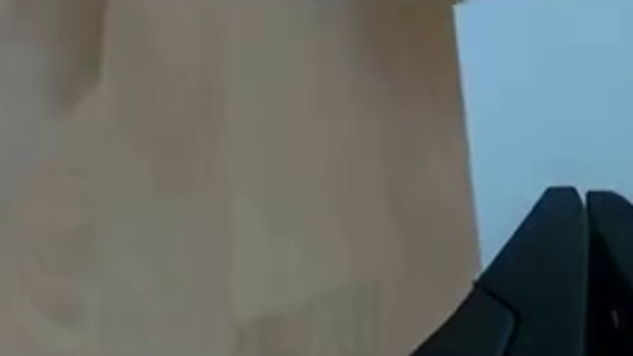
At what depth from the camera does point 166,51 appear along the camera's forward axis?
0.764 feet

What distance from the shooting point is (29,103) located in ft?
0.845

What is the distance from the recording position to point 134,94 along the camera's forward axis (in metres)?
0.232

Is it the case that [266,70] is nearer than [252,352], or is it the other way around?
[252,352]

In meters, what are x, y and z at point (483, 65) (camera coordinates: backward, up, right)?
(-0.115, 0.017, 0.025)

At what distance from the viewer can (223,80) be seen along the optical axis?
21.4cm

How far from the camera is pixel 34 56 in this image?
269 millimetres

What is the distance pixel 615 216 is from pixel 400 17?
110 millimetres

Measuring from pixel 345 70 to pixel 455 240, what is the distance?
0.057m

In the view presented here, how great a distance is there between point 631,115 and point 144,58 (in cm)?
16.7

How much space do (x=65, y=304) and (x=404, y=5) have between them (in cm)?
11.0

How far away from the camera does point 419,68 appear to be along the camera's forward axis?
178 millimetres

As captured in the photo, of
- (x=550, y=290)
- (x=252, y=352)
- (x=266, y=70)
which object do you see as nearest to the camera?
(x=550, y=290)

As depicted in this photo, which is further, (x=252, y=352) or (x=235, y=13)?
(x=235, y=13)

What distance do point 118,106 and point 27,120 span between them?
3.7 cm

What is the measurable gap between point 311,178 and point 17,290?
0.289 feet

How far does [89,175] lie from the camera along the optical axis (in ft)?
0.746

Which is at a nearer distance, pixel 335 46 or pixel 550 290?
pixel 550 290

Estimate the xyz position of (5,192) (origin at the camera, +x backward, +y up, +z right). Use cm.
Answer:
(-24.5, -0.3, -8.5)

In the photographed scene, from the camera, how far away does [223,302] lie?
0.600 feet

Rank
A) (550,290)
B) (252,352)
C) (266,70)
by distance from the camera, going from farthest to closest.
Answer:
(266,70), (252,352), (550,290)

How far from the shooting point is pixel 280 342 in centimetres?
17.0

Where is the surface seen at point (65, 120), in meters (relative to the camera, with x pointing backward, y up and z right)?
(-0.244, 0.017, -0.070)
